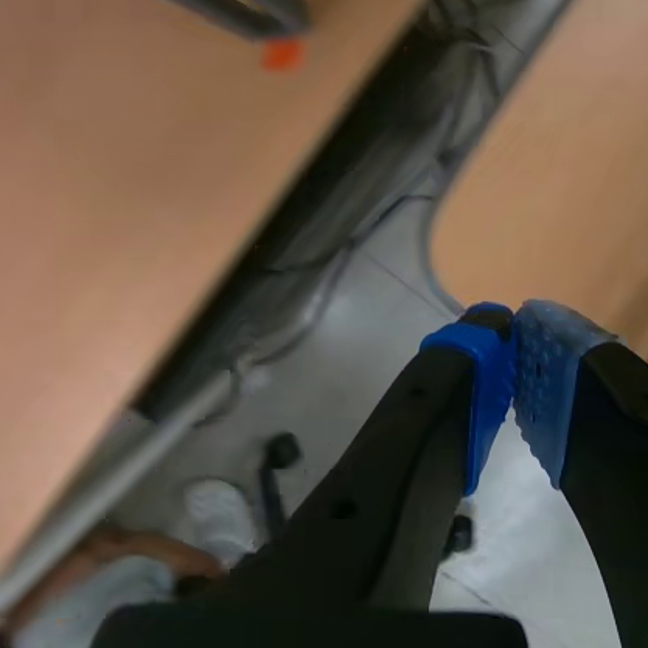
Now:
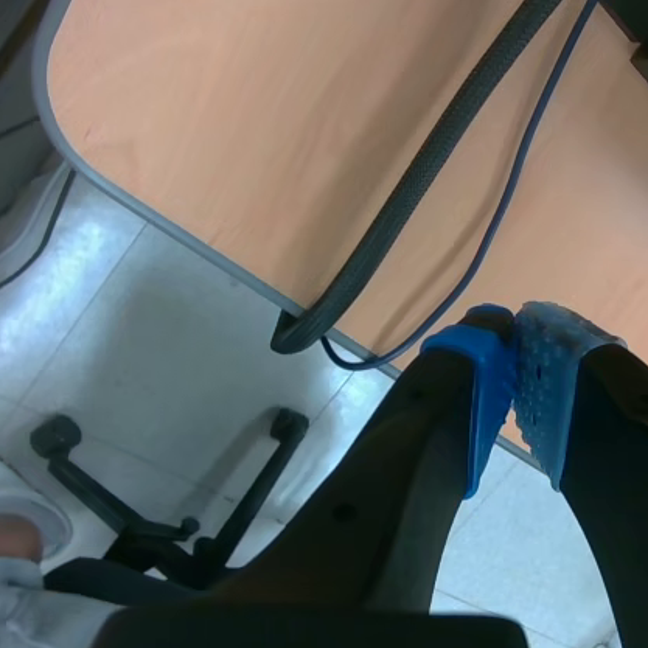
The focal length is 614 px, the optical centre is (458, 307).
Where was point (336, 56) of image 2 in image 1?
[638, 214]
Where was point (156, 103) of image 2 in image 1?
[500, 248]
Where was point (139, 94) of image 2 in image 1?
[490, 241]
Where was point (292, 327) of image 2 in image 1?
hidden
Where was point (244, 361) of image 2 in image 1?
hidden
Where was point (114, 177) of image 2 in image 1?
[462, 301]
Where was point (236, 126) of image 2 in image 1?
[556, 266]
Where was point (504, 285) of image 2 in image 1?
out of view
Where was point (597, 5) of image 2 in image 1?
out of view
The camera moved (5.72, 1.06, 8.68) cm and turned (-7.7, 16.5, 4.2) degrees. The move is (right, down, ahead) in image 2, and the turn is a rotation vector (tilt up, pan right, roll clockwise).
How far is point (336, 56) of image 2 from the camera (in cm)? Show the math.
Same point in image 1: (638, 214)
Lens distortion: small
Without the rotation = (638, 214) rotated by (7.7, -16.5, -4.2) degrees = (449, 126)
Disparity in x = 449 - 336 = 113 px
Pixels from centre = 449 - 458 = -9 px
Depth = (focal length · move right - pixels from centre · move ahead) / disparity = (614 · 5.72 - (-9) · 8.68) / 113 = (3512.08 - (-78.12)) / 113 = 3590.2 / 113 = 31.8 cm
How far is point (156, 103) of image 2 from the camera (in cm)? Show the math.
Same point in image 1: (500, 248)
Lens distortion: small
Without the rotation = (500, 248) rotated by (7.7, -16.5, -4.2) degrees = (312, 164)
Disparity in x = 312 - 156 = 156 px
Pixels from centre = 312 - 458 = -146 px
Depth = (focal length · move right - pixels from centre · move ahead) / disparity = (614 · 5.72 - (-146) · 8.68) / 156 = (3512.08 - (-1267.28)) / 156 = 4779.36 / 156 = 30.6 cm
